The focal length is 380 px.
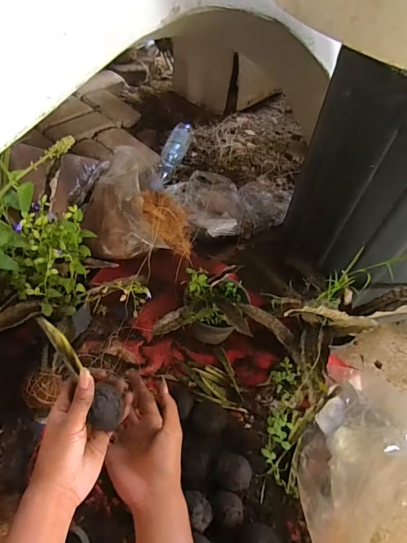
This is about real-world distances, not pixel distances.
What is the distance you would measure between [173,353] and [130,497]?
16.62 inches

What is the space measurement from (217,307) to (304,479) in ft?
1.090

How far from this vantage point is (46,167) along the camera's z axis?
2.520 feet

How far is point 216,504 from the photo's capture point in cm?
59.3

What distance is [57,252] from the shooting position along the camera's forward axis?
63.1cm

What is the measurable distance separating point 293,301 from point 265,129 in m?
0.848

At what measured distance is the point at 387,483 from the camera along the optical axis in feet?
1.684

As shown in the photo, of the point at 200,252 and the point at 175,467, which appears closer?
the point at 175,467

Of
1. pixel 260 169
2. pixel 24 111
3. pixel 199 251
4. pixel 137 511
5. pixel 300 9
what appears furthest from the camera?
pixel 260 169

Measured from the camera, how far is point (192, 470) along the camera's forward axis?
0.634 meters

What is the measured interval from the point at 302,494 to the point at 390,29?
0.679 meters

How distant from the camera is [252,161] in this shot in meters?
1.270

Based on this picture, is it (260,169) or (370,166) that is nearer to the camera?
(370,166)

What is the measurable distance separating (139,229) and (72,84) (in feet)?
0.928

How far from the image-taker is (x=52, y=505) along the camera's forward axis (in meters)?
0.328

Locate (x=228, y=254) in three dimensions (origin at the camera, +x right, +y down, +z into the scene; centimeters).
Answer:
(6.1, -4.5, 102.8)

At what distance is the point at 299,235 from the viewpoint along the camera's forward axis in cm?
87.4

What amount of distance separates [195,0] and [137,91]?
0.764m

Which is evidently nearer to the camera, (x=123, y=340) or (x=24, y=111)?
(x=24, y=111)

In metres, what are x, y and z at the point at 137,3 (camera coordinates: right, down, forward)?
(-0.115, -0.458, 0.661)

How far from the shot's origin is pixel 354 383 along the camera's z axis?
0.795m

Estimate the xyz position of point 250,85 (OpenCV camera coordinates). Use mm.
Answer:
(162, -658, 1405)

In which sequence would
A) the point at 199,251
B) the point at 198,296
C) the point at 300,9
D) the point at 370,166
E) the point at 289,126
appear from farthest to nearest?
1. the point at 289,126
2. the point at 199,251
3. the point at 198,296
4. the point at 370,166
5. the point at 300,9
